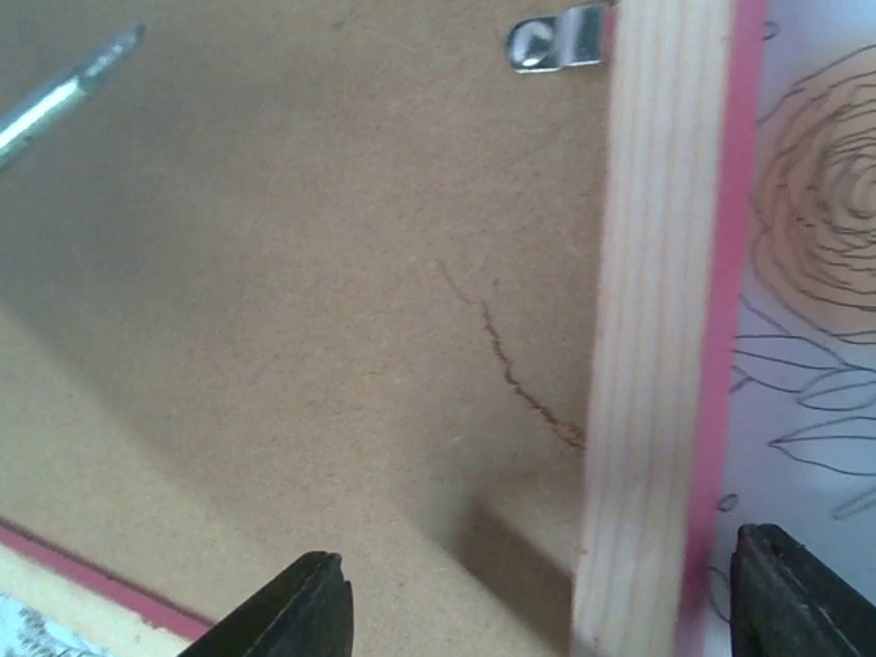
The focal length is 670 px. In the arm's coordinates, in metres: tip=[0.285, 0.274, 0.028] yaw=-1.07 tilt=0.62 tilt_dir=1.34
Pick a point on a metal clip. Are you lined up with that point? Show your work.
Metal clip: pixel (557, 41)
Going straight down, the gripper lands at: (549, 561)
Offset right in the picture ≈ 0.006 m
Offset up in the picture ≈ 0.077 m
Picture right, in the arm's axes = (cos(yaw), sin(yaw)) = (cos(-1.07), sin(-1.07)) = (0.480, -0.877)
Picture up, in the arm's axes = (-sin(yaw), cos(yaw)) = (0.877, 0.480)
Move = offset right · picture right + offset up · picture up = 0.006 · (0.480, -0.877) + 0.077 · (0.877, 0.480) = (0.070, 0.032) m
New position = tip + move = (0.285, 0.274) + (0.070, 0.032) = (0.355, 0.306) m
Length of the move = √(0.070² + 0.032²) = 0.077 m
Lined up (within 0.02 m)? 0.077 ≥ 0.02, so no
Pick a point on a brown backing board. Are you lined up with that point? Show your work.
Brown backing board: pixel (182, 298)
Going straight down, the gripper lands at: (549, 561)
Offset right in the picture ≈ -0.082 m
Offset up in the picture ≈ 0.044 m
Picture right, in the arm's axes = (cos(yaw), sin(yaw)) = (cos(-1.07), sin(-1.07)) = (0.480, -0.877)
Picture up, in the arm's axes = (-sin(yaw), cos(yaw)) = (0.877, 0.480)
Move = offset right · picture right + offset up · picture up = -0.082 · (0.480, -0.877) + 0.044 · (0.877, 0.480) = (-0.001, 0.093) m
New position = tip + move = (0.285, 0.274) + (-0.001, 0.093) = (0.284, 0.367) m
Length of the move = √((-0.001)² + 0.093²) = 0.093 m
Lined up (within 0.02 m)? 0.093 ≥ 0.02, so no
